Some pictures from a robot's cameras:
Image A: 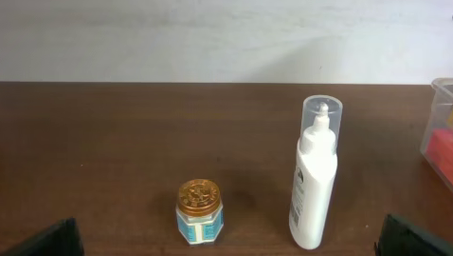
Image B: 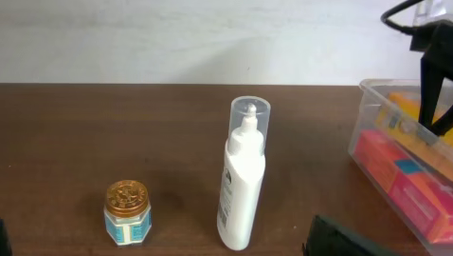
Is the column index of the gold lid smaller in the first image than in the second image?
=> no
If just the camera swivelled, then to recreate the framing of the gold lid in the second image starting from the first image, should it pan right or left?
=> right
